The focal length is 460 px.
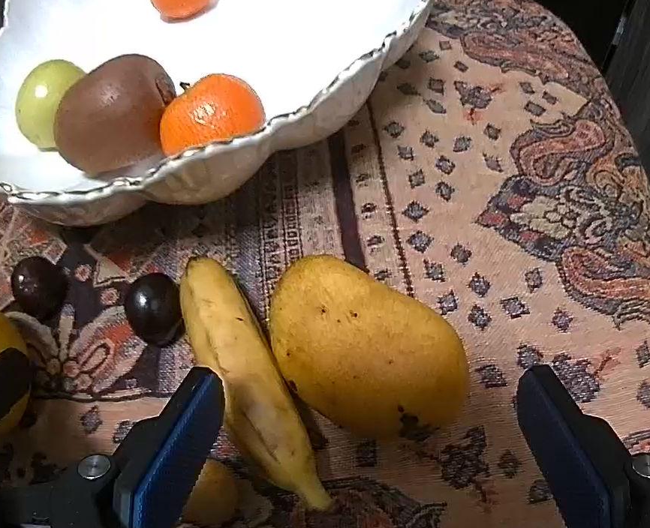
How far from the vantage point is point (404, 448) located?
153mm

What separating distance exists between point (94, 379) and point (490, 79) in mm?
250

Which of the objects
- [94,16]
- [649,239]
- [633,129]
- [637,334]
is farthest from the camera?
[633,129]

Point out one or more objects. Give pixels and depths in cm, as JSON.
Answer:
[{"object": "banana", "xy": [246, 374], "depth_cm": 14.5}, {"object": "mango", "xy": [366, 344], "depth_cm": 13.8}]

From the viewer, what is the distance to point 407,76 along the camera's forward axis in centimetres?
23.9

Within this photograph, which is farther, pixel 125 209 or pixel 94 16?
pixel 94 16

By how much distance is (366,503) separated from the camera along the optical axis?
145 millimetres

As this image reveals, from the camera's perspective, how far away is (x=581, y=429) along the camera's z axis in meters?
0.080

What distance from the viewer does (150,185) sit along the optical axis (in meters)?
0.143

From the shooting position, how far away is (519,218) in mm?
191

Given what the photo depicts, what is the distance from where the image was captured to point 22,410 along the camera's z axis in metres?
0.160

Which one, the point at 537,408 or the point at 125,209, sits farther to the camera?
the point at 125,209

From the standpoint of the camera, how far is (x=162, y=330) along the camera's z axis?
0.172 meters

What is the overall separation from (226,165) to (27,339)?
0.137 m

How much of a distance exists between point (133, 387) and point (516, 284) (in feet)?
0.532

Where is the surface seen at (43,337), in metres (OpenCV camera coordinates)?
(-0.134, 0.036, 0.188)

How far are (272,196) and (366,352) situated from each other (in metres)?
0.100

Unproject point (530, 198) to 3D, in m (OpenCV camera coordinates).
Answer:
(0.093, -0.030, 0.195)
